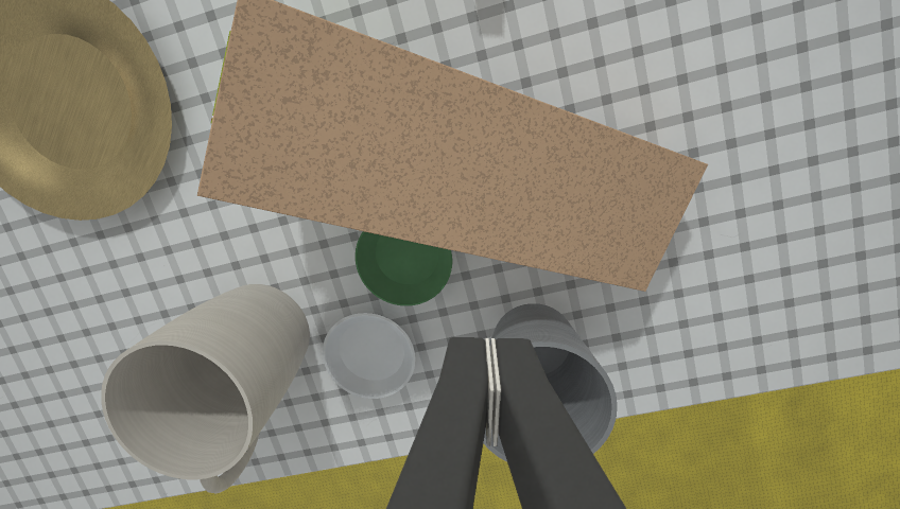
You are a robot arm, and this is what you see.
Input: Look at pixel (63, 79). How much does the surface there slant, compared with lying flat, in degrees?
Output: 0°
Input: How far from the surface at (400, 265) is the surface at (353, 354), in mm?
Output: 81 mm
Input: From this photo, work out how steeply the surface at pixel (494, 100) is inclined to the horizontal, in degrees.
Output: 26°
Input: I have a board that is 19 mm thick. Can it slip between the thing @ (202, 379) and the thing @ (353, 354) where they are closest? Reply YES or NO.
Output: NO
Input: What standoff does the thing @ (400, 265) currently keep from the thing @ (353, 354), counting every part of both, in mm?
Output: 14 mm
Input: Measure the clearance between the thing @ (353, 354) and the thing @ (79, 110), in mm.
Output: 158 mm
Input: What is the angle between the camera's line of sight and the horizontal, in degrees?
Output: 73°
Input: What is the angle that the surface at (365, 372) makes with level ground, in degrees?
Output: 1°
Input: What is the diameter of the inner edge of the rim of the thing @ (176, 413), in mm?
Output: 84 mm
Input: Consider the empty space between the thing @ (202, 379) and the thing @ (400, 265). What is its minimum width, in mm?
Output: 57 mm
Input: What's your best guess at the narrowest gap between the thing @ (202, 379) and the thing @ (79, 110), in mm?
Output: 86 mm
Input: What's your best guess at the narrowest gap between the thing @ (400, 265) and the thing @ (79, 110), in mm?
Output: 142 mm
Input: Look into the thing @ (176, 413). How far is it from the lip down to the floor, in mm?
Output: 109 mm
